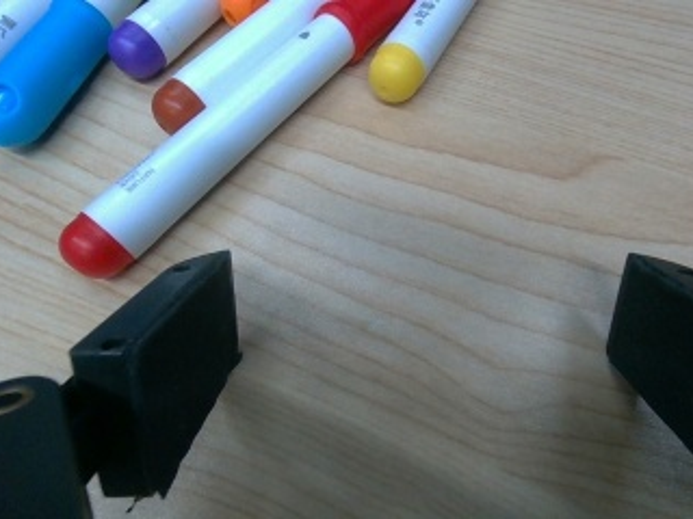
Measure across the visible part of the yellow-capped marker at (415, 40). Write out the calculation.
True span: about 1.4 cm
Endpoints: (397, 27), (439, 58)
Span in pixels = sqrt((439 - 397)^2 + (58 - 27)^2) = 52 px
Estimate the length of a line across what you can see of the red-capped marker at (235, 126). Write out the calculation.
True span: about 1.4 cm
Endpoints: (216, 104), (254, 148)
Span in pixels = sqrt((254 - 216)^2 + (148 - 104)^2) = 58 px
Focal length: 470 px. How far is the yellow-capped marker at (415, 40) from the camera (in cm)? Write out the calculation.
Depth = focal length * true span / span in pixels = 470 * 1.4 / 52 = 12.7 cm
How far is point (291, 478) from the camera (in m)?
0.091
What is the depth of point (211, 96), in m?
0.121
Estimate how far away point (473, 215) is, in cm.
11.8
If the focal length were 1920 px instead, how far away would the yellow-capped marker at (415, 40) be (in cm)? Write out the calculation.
Depth = focal length * true span / span in pixels = 1920 * 1.4 / 52 = 51.7 cm
